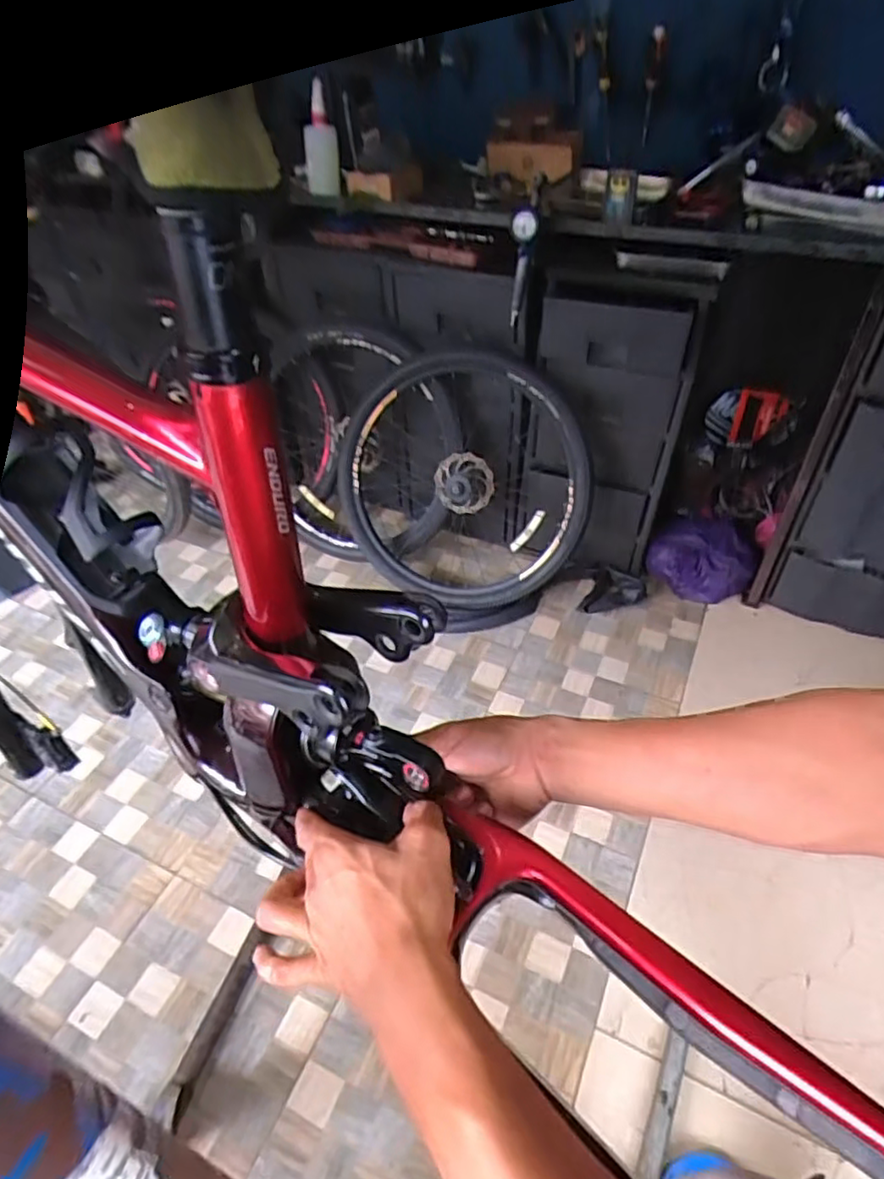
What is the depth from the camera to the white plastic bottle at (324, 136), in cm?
154.2
